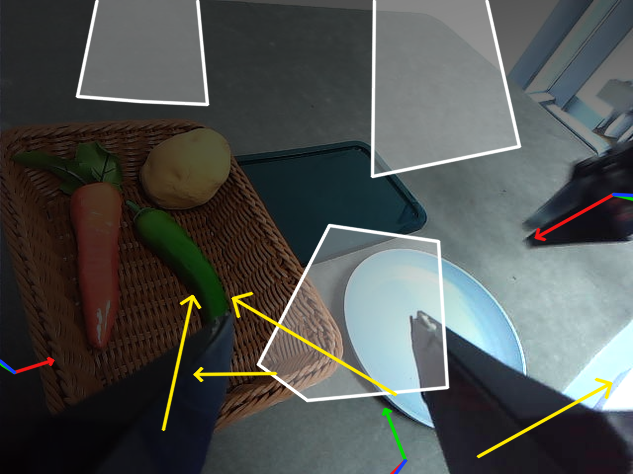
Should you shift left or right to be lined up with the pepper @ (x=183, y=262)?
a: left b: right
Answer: a
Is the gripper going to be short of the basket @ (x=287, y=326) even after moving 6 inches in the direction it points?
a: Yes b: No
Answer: a
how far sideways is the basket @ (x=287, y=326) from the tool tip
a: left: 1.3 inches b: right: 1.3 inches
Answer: a
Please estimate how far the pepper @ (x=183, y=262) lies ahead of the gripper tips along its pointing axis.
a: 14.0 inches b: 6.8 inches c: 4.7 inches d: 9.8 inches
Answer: d
